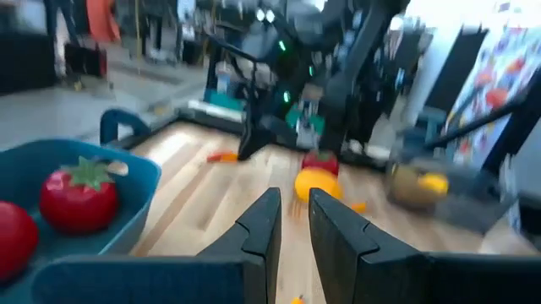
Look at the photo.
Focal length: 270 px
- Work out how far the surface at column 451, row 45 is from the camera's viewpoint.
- 328.6 centimetres
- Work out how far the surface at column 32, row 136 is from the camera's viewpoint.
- 220.8 centimetres
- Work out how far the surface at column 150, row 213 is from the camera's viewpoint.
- 34.5 centimetres
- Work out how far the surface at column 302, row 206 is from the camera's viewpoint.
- 43.8 centimetres
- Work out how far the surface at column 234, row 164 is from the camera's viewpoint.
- 51.9 centimetres
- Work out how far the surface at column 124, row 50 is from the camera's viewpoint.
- 542.3 centimetres
